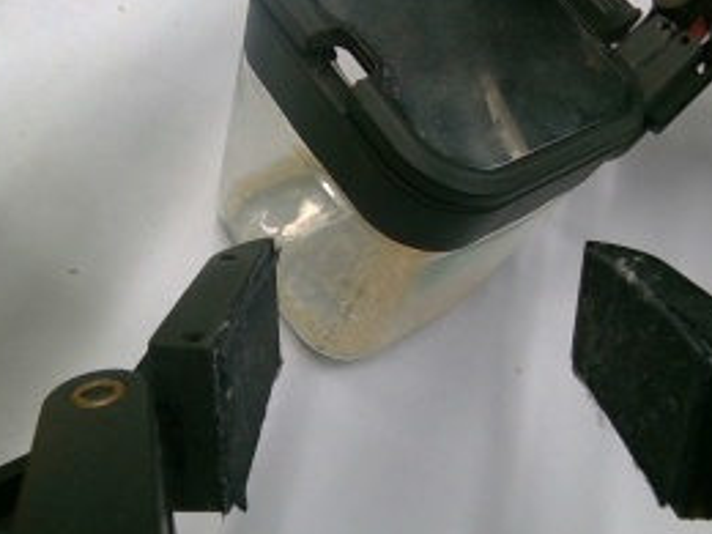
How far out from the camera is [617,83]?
0.443ft

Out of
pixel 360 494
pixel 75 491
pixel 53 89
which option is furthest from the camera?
pixel 53 89

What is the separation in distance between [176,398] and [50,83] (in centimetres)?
16.1

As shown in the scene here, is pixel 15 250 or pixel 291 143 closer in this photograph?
pixel 291 143

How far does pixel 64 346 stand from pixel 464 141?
114 millimetres

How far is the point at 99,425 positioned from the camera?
6.3 centimetres

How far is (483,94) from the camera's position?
0.119 m

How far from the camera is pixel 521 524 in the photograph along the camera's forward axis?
0.168 metres

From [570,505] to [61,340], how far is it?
0.499 feet

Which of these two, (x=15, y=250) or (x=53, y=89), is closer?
(x=15, y=250)

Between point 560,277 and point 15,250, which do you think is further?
point 560,277

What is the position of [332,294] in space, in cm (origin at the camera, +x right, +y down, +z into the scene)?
(-0.6, 0.7, 15.3)

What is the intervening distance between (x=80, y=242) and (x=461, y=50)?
11.7 centimetres

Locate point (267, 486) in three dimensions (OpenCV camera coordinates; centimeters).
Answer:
(-2.3, 5.7, 15.3)

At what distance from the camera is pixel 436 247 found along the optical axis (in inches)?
4.85

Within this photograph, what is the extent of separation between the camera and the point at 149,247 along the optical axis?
0.577ft

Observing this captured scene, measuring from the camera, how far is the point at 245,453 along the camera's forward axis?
8.5 centimetres

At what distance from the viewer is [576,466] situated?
0.599 feet

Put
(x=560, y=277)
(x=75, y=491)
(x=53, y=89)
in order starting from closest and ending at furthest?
(x=75, y=491)
(x=53, y=89)
(x=560, y=277)

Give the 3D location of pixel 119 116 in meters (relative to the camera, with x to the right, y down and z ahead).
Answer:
(-0.077, -0.049, 0.195)

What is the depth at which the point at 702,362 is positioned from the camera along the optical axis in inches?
2.81

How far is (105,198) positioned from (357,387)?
0.094 m

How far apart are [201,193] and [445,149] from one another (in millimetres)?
104
